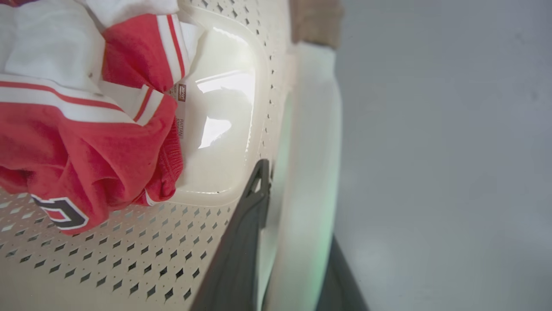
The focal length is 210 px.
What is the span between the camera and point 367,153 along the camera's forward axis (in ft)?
1.205

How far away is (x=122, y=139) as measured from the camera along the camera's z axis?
15.4cm

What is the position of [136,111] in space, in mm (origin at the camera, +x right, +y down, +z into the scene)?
(-116, -35, 178)

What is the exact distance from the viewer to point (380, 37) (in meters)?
0.308

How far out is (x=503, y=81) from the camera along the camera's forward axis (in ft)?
1.034

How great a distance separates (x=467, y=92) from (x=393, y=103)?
4.64 inches

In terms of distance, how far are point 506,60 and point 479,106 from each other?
0.075 metres

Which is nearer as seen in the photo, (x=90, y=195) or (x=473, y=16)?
(x=90, y=195)

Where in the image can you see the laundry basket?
(215, 130)

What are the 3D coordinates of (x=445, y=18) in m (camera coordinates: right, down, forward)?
(0.248, -0.194, 0.293)

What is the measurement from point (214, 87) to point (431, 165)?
1.244 feet

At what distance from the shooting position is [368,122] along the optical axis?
0.351m

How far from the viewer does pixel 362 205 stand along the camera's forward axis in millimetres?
387

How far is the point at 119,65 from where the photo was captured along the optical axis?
180 mm

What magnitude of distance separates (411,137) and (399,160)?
4.4cm

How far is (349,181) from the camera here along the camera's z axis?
37.9 cm

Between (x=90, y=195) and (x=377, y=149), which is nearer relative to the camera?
(x=90, y=195)

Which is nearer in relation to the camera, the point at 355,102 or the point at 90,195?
the point at 90,195
